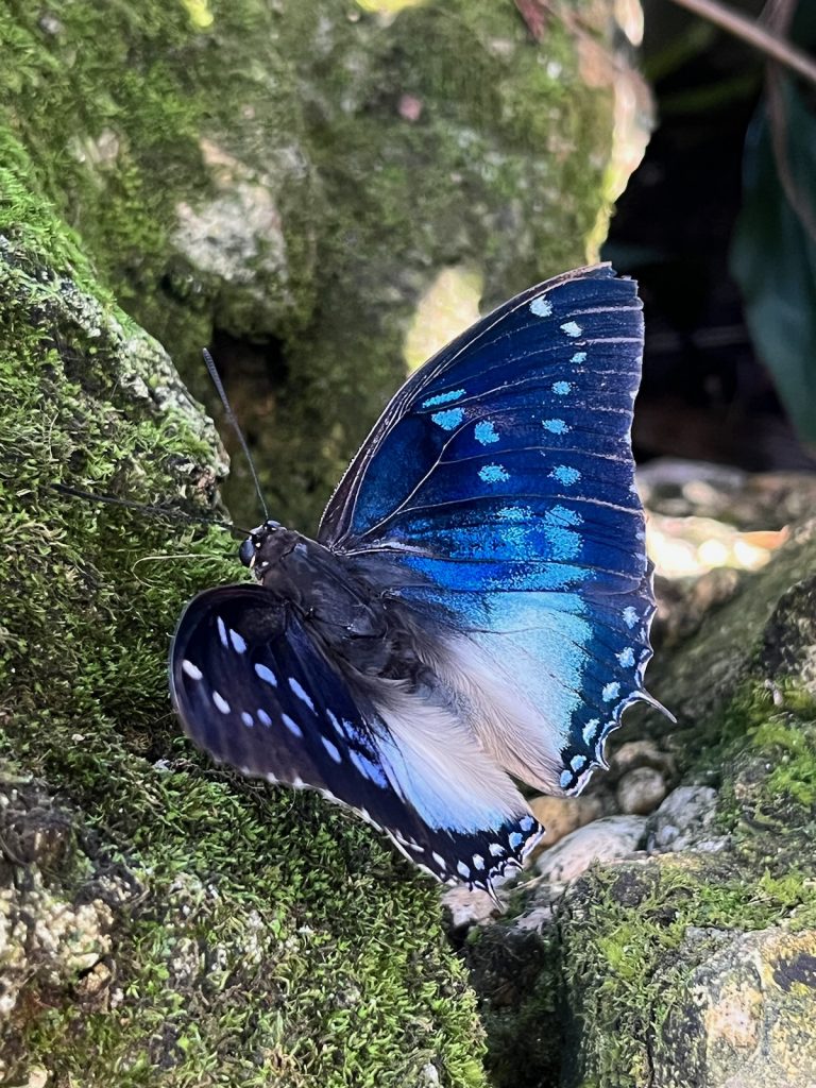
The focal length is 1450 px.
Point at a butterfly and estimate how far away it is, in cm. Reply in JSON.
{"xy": [453, 592], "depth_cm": 19.7}
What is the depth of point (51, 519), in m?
0.168
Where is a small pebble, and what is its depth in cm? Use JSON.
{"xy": [592, 847], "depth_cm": 19.3}
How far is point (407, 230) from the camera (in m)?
0.224
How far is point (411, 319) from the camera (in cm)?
22.4
